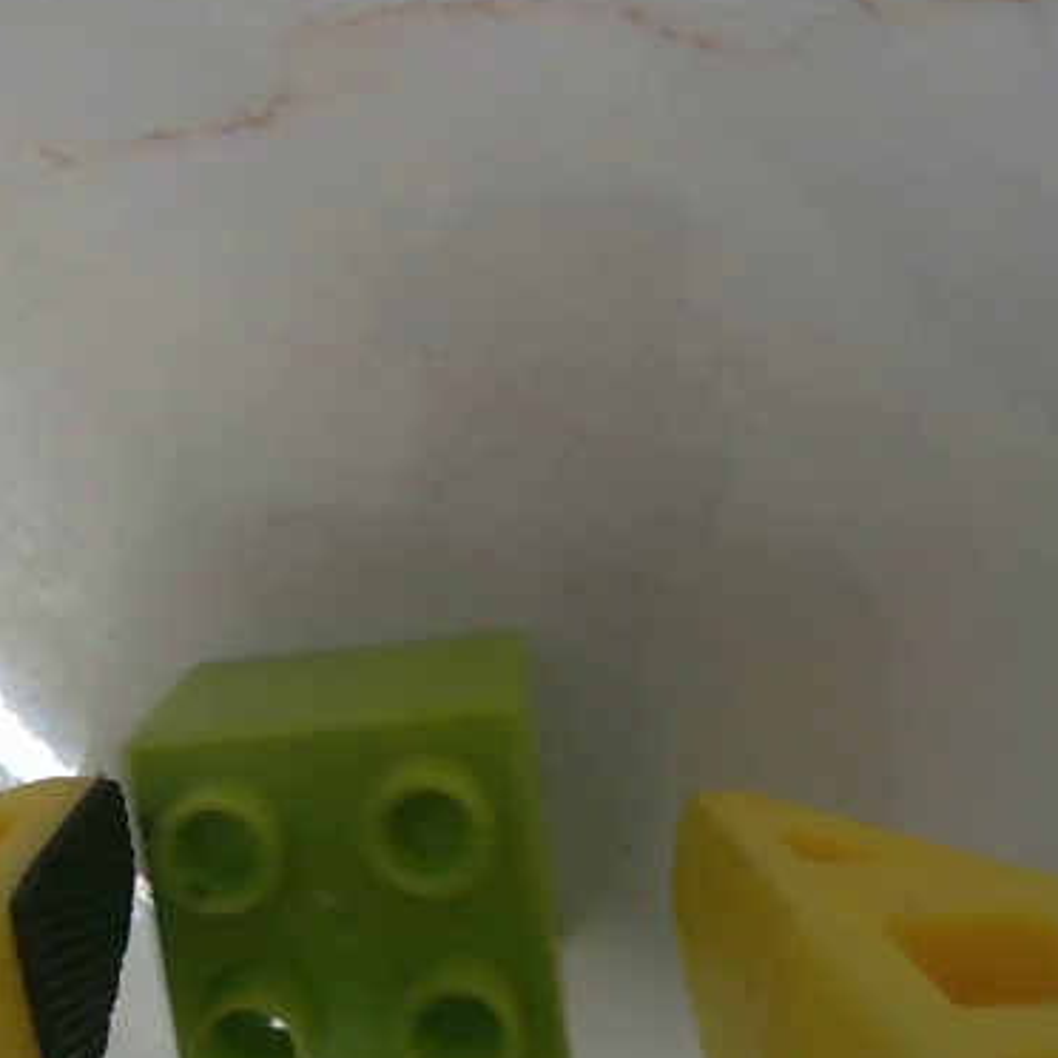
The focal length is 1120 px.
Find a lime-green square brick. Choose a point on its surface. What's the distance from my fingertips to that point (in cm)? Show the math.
Where the fingertips would meet: at (414, 835), depth ≈ 9.4 cm
Lime-green square brick: at (351, 905), depth ≈ 8.6 cm
Ahead = object depth - fingertip depth = 8.6 - 9.4 = -0.8 cm
Right of the fingertips ≈ -0.5 cm
Down from the fingertips ≈ 0.3 cm
Straight-line distance = sqrt(ahead^2 + right^2 + down^2) = sqrt((-0.8)^2 + (-0.5)^2 + 0.3^2) = 1.0 cm
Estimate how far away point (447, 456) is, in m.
0.100
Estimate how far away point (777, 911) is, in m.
0.074
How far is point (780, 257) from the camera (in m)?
0.095
